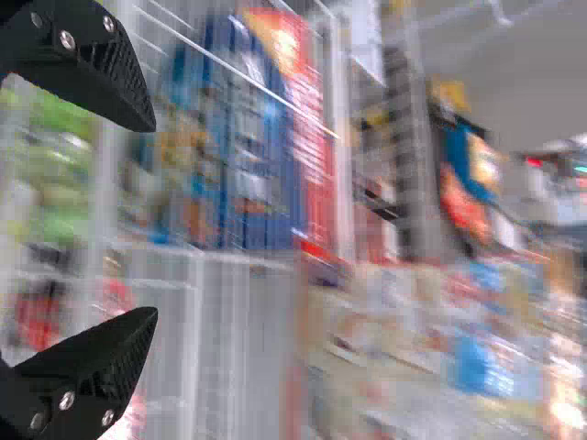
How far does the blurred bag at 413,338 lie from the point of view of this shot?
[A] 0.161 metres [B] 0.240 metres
B
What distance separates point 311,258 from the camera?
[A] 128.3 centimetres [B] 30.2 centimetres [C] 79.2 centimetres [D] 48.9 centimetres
B
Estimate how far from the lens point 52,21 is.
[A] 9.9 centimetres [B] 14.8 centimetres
A
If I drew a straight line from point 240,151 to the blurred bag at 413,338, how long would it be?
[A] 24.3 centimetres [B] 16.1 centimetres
A
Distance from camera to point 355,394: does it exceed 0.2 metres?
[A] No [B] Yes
B
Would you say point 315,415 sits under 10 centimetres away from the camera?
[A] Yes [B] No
B
